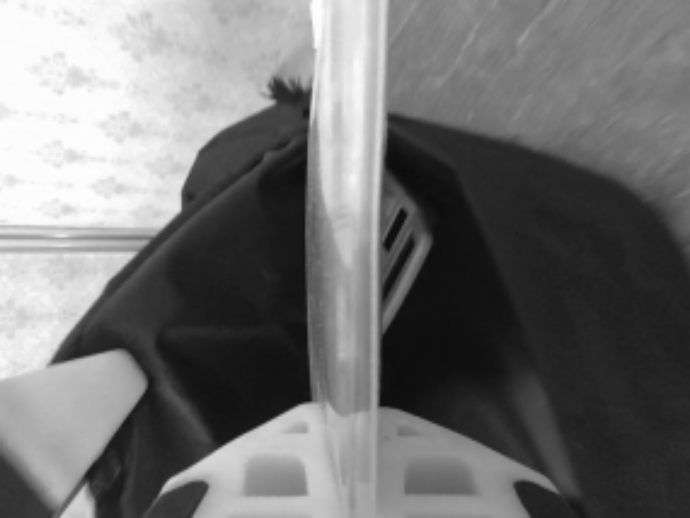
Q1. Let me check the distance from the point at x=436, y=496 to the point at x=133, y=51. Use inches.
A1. 19.0

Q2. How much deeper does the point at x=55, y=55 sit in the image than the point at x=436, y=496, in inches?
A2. 14.0

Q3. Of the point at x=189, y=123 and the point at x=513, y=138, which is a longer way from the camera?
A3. point at x=189, y=123

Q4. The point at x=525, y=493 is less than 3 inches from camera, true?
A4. yes

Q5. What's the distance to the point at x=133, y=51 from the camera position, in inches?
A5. 16.9

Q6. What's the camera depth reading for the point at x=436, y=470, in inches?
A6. 2.8

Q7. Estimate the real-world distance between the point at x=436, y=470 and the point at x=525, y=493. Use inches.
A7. 0.6

